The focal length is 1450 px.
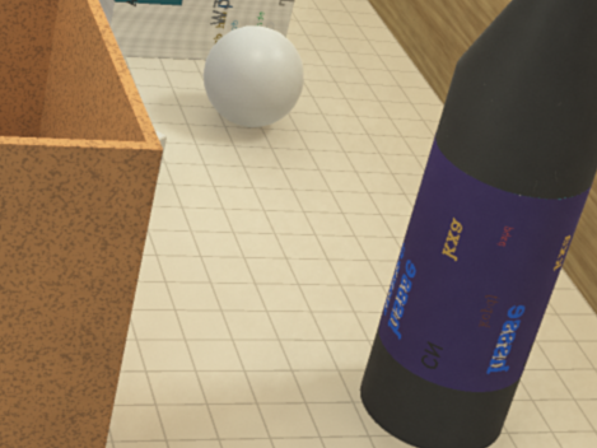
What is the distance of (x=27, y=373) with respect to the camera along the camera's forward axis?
604 mm

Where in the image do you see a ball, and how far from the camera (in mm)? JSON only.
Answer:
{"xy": [253, 77], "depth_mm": 922}

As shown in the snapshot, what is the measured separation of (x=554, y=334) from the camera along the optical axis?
0.830 m

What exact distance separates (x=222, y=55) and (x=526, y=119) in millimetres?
349

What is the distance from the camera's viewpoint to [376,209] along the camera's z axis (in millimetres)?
908

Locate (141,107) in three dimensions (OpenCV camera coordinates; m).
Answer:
(-0.064, -0.047, 0.589)

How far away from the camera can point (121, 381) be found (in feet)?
2.328

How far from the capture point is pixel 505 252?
2.146 feet

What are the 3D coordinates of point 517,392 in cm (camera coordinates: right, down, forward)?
(11.7, 9.0, 77.3)

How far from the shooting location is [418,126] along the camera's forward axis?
102.2 cm

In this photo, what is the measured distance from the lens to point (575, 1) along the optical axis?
0.614 metres

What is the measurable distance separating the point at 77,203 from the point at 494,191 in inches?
7.45

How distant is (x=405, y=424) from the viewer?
0.712m
